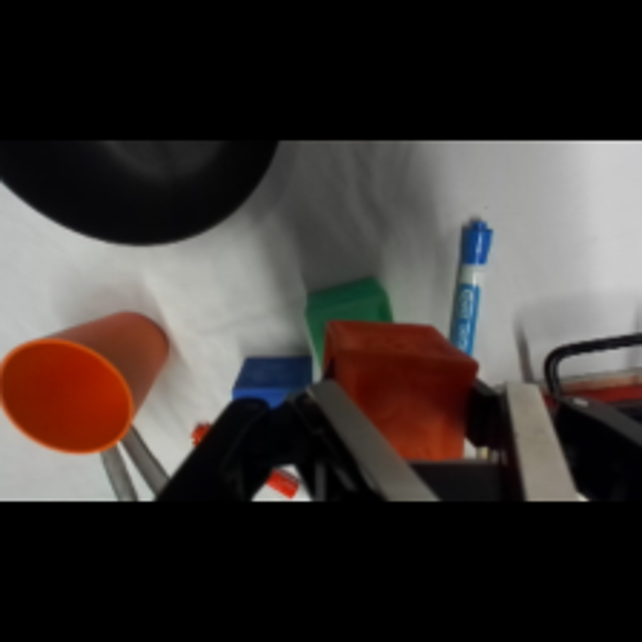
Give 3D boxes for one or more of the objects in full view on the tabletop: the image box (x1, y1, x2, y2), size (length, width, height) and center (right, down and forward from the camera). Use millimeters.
- blue marker: [450, 221, 493, 355], [95, 19, 16], [110, -25, 258] mm

